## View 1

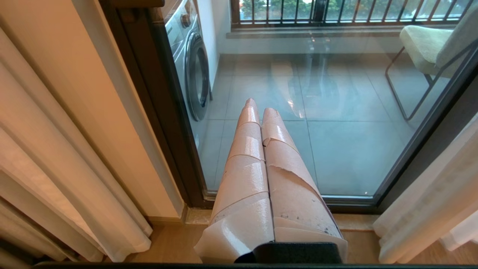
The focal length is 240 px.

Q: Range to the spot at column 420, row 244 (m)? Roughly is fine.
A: 0.91 meters.
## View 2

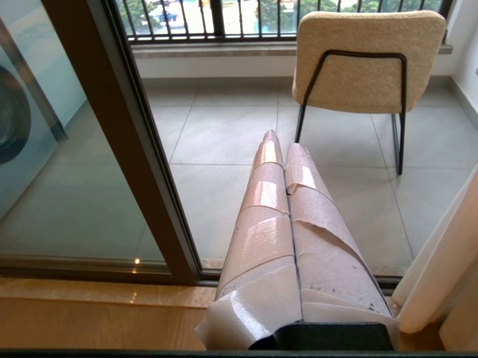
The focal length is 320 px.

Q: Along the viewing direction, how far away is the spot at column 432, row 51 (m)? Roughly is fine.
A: 1.20 meters.
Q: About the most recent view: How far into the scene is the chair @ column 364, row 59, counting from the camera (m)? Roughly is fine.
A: 1.28 meters.
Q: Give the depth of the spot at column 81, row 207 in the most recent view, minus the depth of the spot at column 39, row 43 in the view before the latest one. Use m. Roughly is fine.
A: 0.47 meters.
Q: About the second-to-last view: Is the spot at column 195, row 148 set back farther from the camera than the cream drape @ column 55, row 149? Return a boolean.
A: True
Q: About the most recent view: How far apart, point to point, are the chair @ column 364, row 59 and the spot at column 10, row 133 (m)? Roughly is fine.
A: 1.23 meters.
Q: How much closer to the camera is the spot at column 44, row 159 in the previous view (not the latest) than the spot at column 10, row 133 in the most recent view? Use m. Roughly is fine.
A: 0.15 meters.
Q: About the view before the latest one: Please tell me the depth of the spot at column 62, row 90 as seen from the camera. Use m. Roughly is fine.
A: 0.66 meters.
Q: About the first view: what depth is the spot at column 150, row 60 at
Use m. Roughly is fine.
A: 0.68 meters.
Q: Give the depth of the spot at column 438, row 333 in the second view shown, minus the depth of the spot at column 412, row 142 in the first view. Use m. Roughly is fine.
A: 0.14 meters.
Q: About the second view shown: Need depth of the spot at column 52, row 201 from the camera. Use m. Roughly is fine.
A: 1.04 meters.
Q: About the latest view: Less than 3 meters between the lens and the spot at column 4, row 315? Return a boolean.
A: True
